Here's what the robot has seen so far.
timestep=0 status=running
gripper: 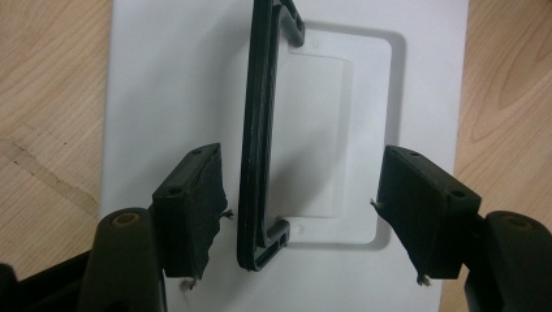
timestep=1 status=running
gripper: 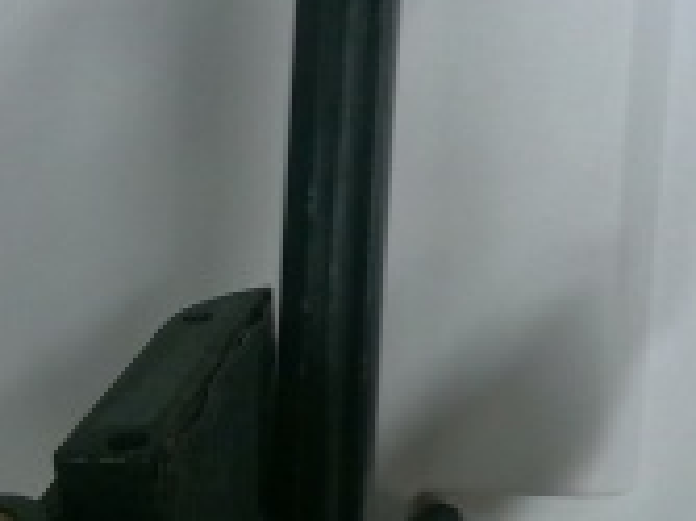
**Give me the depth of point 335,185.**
Approximately 80 mm

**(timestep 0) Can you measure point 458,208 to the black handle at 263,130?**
Approximately 55 mm

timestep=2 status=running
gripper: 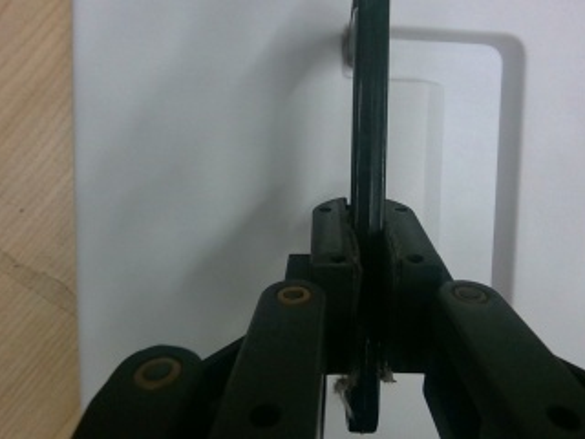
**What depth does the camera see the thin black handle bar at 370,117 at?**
Approximately 90 mm

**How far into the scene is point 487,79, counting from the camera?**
Approximately 150 mm

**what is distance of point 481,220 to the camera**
Approximately 154 mm

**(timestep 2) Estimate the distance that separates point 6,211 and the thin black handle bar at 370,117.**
Approximately 143 mm

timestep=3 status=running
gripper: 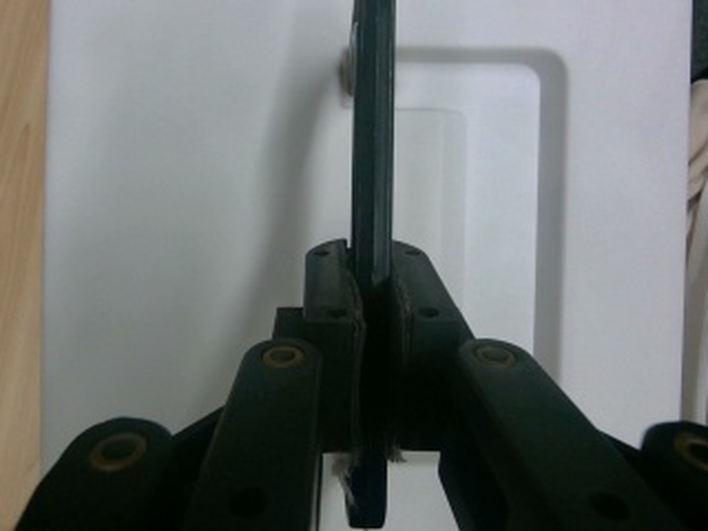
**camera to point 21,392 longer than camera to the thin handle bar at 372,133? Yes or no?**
Yes

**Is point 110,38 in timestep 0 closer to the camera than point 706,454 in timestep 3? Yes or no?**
No

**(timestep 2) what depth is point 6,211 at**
Approximately 156 mm

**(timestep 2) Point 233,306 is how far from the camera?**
Approximately 158 mm

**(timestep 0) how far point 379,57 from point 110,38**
Approximately 141 mm

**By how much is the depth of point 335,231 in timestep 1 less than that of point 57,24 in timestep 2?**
71 mm

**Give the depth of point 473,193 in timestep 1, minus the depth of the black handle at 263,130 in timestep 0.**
68 mm

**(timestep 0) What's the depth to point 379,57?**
Approximately 154 mm

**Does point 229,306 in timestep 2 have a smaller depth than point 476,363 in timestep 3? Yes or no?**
No

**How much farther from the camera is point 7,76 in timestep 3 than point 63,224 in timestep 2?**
164 mm

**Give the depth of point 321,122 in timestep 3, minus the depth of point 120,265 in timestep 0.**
116 mm

